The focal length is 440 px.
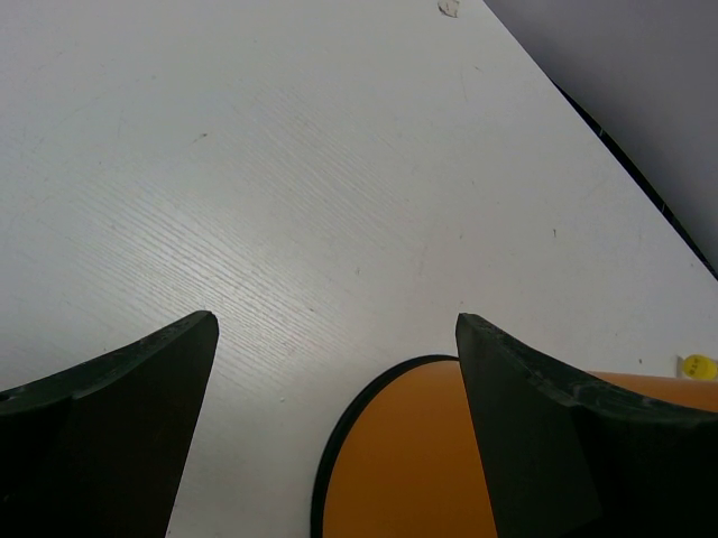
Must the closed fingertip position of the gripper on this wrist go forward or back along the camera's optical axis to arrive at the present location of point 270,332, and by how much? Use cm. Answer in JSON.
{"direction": "forward", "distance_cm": 17.1}

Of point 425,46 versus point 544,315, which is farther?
point 544,315

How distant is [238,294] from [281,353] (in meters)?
0.05

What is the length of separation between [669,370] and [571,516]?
0.62 meters

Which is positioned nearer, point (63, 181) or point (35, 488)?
point (35, 488)

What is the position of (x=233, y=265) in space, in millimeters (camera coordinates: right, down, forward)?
(-83, -6, 314)

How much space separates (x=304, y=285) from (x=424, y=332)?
0.388ft

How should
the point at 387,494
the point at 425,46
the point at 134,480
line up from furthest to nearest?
1. the point at 425,46
2. the point at 387,494
3. the point at 134,480

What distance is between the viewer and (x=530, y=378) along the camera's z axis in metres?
0.09

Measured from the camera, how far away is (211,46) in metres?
0.33

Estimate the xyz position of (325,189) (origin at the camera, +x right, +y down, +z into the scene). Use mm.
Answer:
(-20, -67, 357)

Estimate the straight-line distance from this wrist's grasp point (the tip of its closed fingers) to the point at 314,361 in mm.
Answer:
191

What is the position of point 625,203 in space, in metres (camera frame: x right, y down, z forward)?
(0.357, -0.091, 0.566)

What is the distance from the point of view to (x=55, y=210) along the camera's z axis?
266mm

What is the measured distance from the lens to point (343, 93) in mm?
378

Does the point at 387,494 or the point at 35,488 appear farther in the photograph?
the point at 387,494

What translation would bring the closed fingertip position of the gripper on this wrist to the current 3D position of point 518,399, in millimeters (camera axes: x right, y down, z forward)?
(42, 11, -54)

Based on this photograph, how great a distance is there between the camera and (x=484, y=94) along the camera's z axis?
0.46 meters

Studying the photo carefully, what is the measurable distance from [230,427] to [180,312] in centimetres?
8.5

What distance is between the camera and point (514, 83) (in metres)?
0.49

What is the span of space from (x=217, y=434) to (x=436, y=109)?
0.35 meters

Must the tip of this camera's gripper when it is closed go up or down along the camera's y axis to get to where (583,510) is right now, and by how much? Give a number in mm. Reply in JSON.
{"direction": "down", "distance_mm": 22}

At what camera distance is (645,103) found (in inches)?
21.16

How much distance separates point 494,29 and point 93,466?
549mm

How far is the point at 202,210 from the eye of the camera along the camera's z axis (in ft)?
1.01

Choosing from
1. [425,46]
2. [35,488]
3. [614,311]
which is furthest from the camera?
[614,311]

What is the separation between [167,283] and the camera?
0.29 metres
